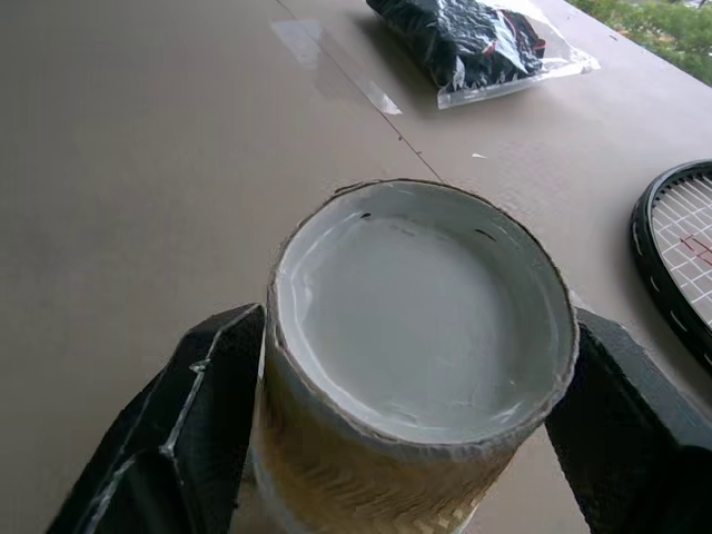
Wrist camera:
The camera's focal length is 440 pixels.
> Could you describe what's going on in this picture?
Two black gripper jaws are on either side of a round, cup-like object with a pale inside, above a plain beige-grey surface. A clear plastic bag with something dark in it lies farther back, and part of a strung racket shows on the right. Some greenery is visible past the edge of the surface in the top right corner.
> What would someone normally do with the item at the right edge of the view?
Hit a ball or shuttlecock in a racket sport.
> what's the real distance the spot at pixel 601,181 to the point at 422,313
They're about 33.7 cm apart.
> Of the point at 422,313 and the spot at pixel 662,338, which one is farther from the camera?
The spot at pixel 662,338 is the farther one.
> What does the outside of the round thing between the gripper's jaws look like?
It has a tan and brown surface with a wavy, woven-looking pattern.
